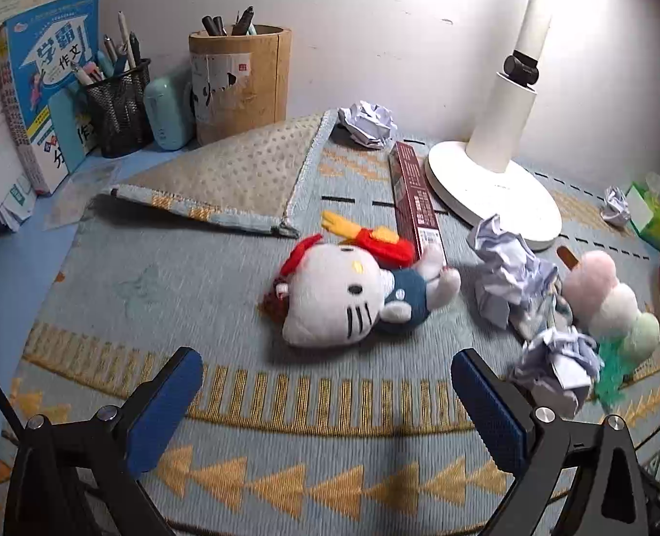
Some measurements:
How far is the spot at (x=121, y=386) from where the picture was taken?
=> Approximately 0.121 metres.
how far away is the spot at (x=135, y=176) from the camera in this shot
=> It's roughly 0.178 metres from the lens.
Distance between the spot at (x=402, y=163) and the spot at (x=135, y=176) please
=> 0.217 metres or so.
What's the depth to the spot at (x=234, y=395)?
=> I'd say 0.130 metres.
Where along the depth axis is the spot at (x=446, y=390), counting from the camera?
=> It's 0.142 metres away.
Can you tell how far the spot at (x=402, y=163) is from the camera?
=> 0.242 metres from the camera.
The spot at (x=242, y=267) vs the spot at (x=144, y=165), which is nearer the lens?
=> The spot at (x=242, y=267), by the look of it.
